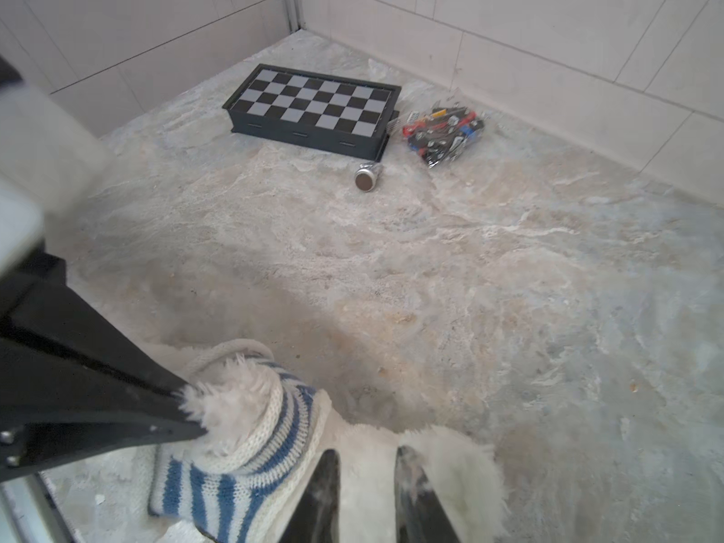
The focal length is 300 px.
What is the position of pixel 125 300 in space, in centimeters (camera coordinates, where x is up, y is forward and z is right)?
(-3.1, 34.5, -26.9)

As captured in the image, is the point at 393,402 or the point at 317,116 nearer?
the point at 393,402

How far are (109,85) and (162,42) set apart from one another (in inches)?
4.64

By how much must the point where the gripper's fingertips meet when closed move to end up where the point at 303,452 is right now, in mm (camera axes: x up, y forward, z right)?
(-32, 64, -29)

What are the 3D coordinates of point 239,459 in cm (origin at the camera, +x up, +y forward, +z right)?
(-8.0, 13.4, -5.6)

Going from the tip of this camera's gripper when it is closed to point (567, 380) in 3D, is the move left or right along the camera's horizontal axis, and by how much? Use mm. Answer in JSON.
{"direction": "right", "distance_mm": 201}

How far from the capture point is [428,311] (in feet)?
1.09

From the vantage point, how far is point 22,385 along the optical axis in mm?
91

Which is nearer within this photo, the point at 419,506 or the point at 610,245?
the point at 419,506

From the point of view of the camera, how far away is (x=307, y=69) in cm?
61.0

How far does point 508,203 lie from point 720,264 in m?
0.24

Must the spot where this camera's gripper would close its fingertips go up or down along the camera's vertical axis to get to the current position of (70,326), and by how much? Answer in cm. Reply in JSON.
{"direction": "up", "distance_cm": 3.8}

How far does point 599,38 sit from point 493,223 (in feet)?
0.88

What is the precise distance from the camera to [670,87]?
1.318 ft

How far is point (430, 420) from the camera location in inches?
10.80

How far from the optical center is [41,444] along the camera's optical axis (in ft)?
0.38

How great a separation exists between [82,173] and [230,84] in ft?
2.03

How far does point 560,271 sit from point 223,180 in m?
0.46

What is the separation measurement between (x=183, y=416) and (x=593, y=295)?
1.305 ft

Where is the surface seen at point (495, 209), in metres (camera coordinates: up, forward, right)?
(0.075, 0.411, 0.176)

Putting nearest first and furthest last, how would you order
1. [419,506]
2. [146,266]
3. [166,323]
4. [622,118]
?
1. [419,506]
2. [166,323]
3. [146,266]
4. [622,118]

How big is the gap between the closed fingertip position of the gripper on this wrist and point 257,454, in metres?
0.07

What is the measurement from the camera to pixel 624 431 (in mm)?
267

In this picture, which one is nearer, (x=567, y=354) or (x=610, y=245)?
(x=567, y=354)

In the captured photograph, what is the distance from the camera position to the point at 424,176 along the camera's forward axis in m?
0.45

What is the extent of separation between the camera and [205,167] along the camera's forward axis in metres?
0.46

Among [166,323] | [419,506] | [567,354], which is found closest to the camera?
[419,506]
